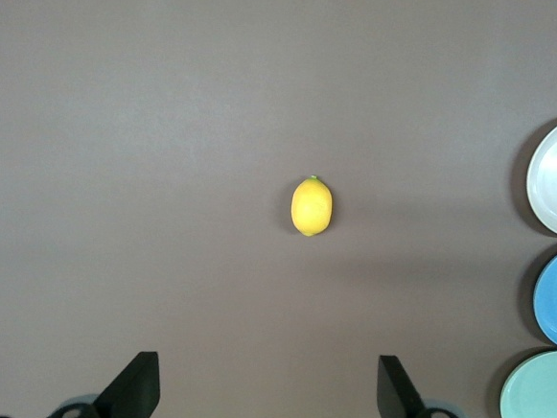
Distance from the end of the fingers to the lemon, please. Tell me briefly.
The lemon sits 409 mm from the gripper's fingertips.
